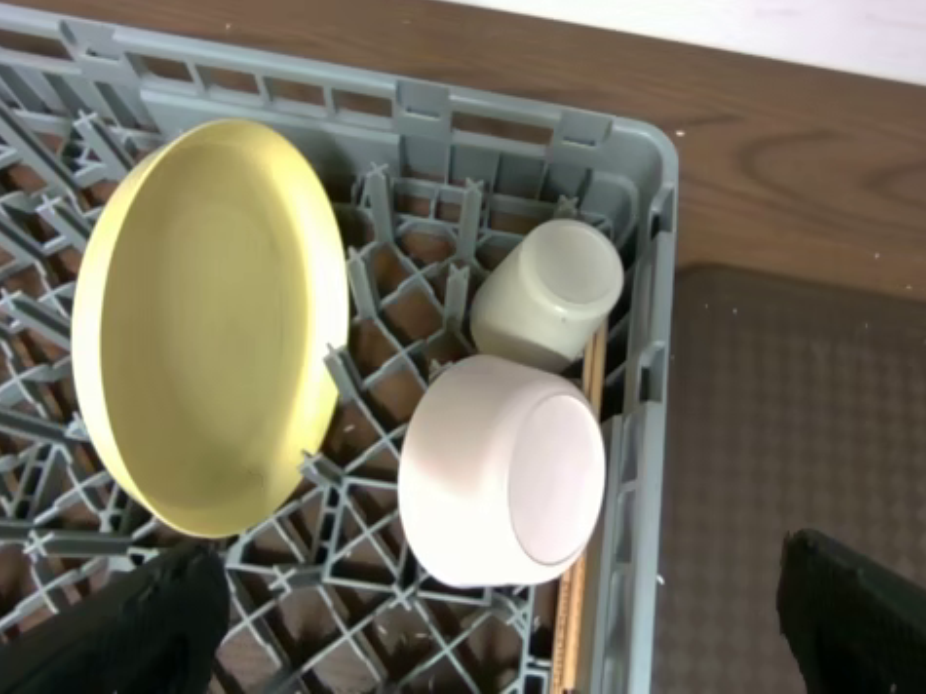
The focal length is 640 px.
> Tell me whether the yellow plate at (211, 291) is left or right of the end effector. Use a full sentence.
In the photo, the yellow plate is found to the left of the gripper.
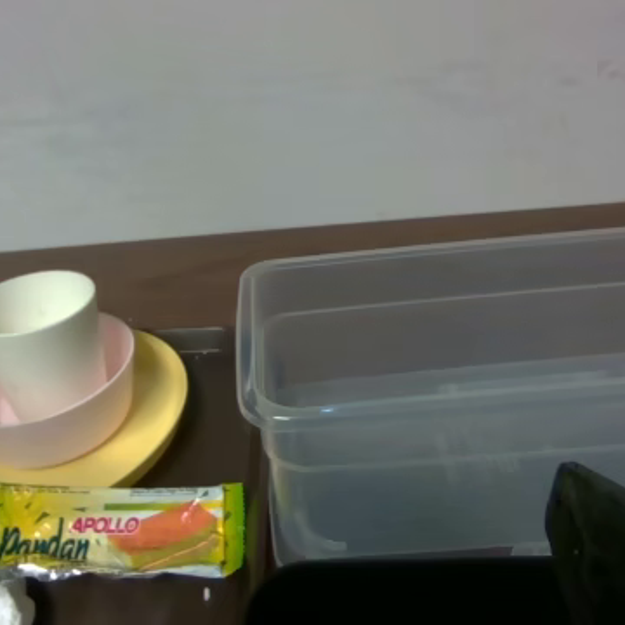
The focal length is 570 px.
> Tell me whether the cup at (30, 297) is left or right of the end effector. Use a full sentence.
In the photo, the cup at (30, 297) is found to the left of the gripper.
